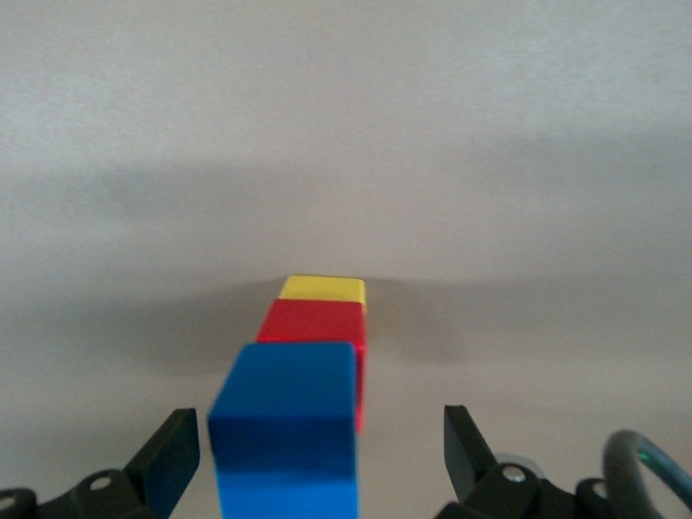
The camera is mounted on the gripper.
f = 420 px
Q: The yellow block seen at x=298, y=287: offset from the fingertips, in the hand frame in meters? Roughly is fine.
A: 0.02m left / 0.03m up / 0.10m forward
Q: How far sideways must you move the gripper to be aligned with the blue block seen at x=282, y=435 in meters? Roughly is fine.
A: 0.01m left
